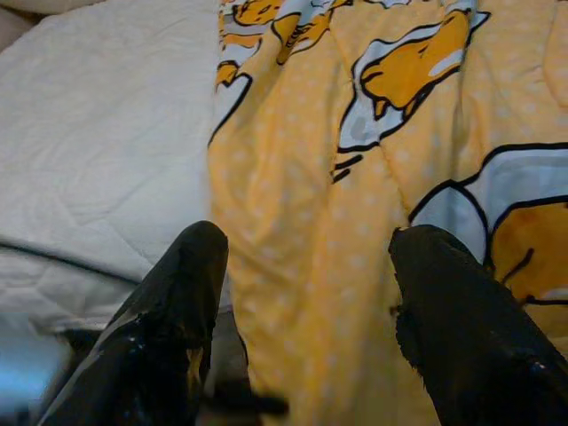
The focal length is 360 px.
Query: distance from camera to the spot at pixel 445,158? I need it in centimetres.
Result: 29.7
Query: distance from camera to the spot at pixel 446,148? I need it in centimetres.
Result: 29.8
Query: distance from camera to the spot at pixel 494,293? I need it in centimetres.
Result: 6.8
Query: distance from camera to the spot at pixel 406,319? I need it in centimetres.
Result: 9.0
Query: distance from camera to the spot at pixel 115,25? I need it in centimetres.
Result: 81.2
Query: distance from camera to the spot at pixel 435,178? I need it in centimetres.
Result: 29.8
